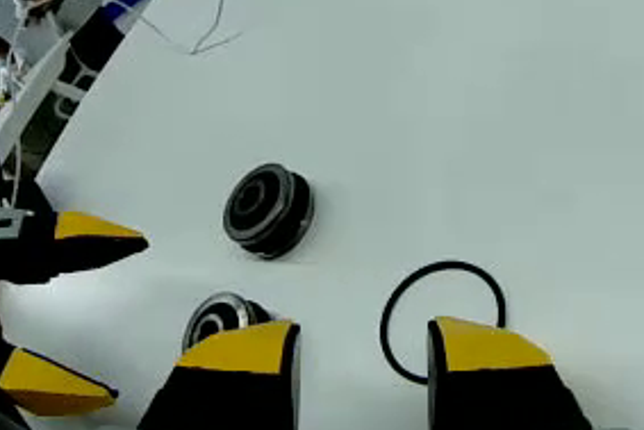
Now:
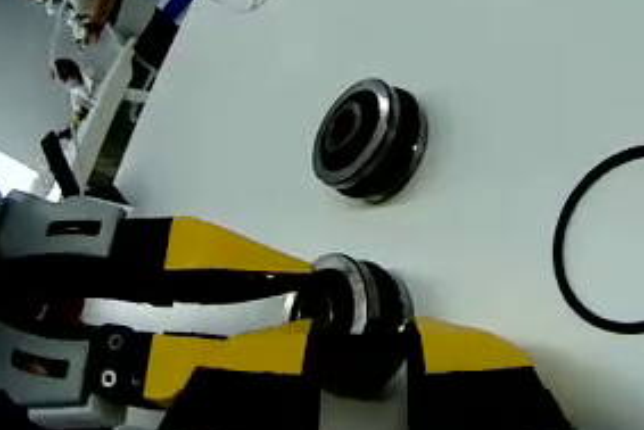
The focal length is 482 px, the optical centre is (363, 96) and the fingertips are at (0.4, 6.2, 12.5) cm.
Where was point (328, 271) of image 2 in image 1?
[222, 305]
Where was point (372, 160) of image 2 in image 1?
[268, 228]
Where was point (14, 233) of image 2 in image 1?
out of view
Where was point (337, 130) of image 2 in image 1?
[245, 200]
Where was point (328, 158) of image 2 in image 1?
[235, 219]
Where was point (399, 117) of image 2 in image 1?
[293, 198]
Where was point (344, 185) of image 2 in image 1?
[245, 242]
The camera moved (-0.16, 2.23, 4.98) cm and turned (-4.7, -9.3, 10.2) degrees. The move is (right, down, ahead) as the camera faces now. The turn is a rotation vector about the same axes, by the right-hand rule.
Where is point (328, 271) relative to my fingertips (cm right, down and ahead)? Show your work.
Same point in image 1: (222, 305)
Lens distortion: too large to triangulate
Depth by eye ≈ 13.6 cm
Right of the camera ≈ -1.0 cm
Down from the camera ≈ 5.2 cm
Offset = (right, down, depth) - fingertips = (-1.0, 5.2, 13.6) - (0.4, 6.2, 12.5) = (-1.4, -1.0, 1.1) cm
Between the fingers? maybe
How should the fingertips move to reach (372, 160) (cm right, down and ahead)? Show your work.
Same point in image 1: (268, 228)
Lens distortion: too large to triangulate
Depth by eye ≈ 15.3 cm
Right of the camera = (x - centre x) × depth / focal length = (372 - 363) × 15.3 / 482 = 0.3 cm
Down from the camera = (y - centre y) × depth / focal length = (160 - 96) × 15.3 / 482 = 2.0 cm
Offset = (right, down, depth) - fingertips = (0.3, 2.0, 15.3) - (0.4, 6.2, 12.5) = (-0.1, -4.2, 2.8) cm
Between the fingers? no
